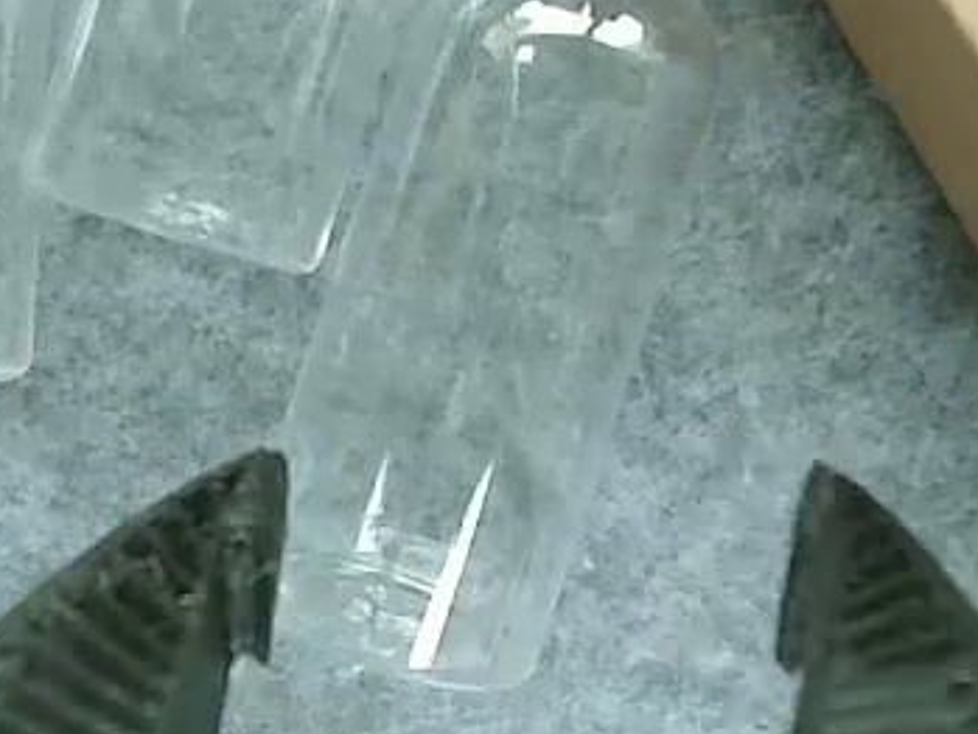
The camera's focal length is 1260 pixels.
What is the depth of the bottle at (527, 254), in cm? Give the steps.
True span ≈ 4.6 cm
Edge pixels: (360, 200), (656, 297)
Apparent span = √((656 − 360)² + (297 − 200)²) = 311 px
Depth = focal length × true span ÷ apparent span = 1260 × 4.6 ÷ 311 = 18.6 cm
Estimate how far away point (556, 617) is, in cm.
18.8
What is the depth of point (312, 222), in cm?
19.2
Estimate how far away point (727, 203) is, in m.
0.19
